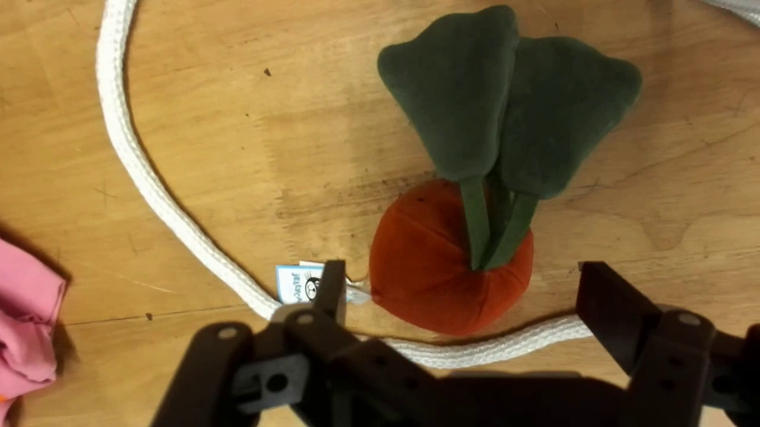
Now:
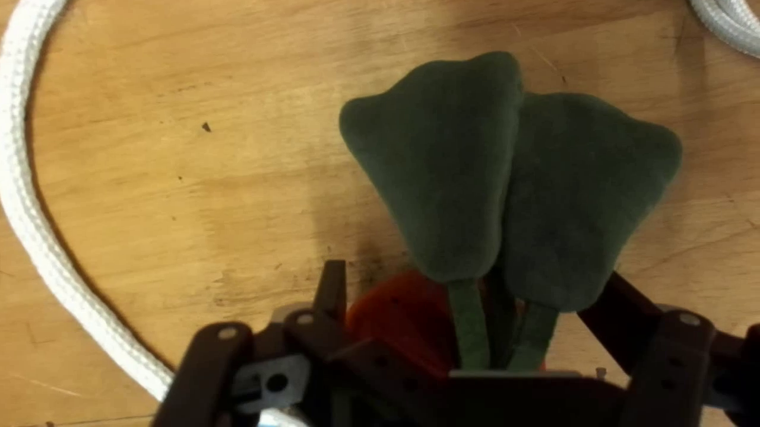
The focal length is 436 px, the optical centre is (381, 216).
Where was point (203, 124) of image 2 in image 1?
[264, 70]
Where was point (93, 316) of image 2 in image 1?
[182, 227]
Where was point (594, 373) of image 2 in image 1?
[576, 266]
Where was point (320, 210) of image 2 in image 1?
[359, 138]
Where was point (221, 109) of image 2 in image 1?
[279, 57]
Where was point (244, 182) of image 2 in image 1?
[298, 117]
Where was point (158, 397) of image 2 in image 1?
[235, 291]
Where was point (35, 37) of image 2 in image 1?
[130, 1]
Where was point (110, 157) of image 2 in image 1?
[191, 99]
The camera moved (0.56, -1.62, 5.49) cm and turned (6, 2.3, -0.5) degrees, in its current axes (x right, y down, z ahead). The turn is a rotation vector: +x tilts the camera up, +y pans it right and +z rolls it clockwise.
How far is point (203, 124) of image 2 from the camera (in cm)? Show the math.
Match in image 1: (264, 70)
Lens distortion: small
With the camera's turn undone = (264, 70) rotated by (-6, -2.3, 0.5) degrees = (250, 117)
Parallax in x = 250 - 203 = 47 px
Pixels from centre = 250 - 381 = -131 px
Depth = (focal length · move right - pixels from centre · move ahead) / parallax = (436 · 0.56 - (-131) · 5.49) / 47 = (244.16 - (-719.19)) / 47 = 963.35 / 47 = 20.5 cm
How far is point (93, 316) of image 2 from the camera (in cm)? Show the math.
Match in image 1: (182, 227)
Lens distortion: small
With the camera's turn undone = (182, 227) rotated by (-6, -2.3, 0.5) degrees = (158, 272)
Parallax in x = 158 - 93 = 65 px
Pixels from centre = 158 - 381 = -223 px
Depth = (focal length · move right - pixels from centre · move ahead) / parallax = (436 · 0.56 - (-223) · 5.49) / 65 = (244.16 - (-1224.27)) / 65 = 1468.43 / 65 = 22.6 cm
